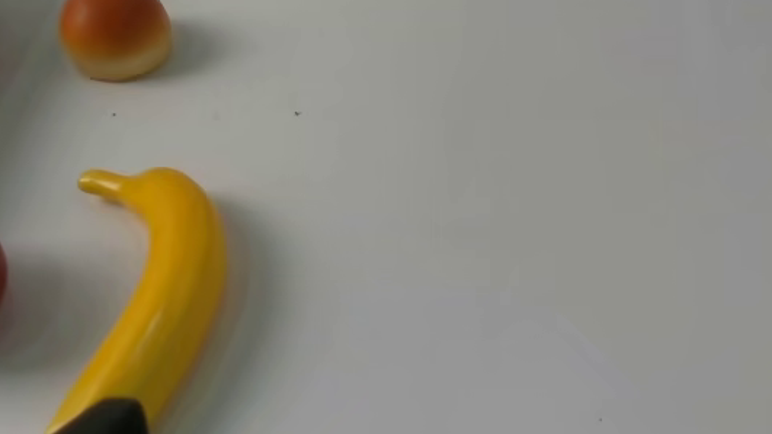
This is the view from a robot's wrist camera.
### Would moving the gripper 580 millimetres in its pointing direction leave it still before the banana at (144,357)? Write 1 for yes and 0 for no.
0

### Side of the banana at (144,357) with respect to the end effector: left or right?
left

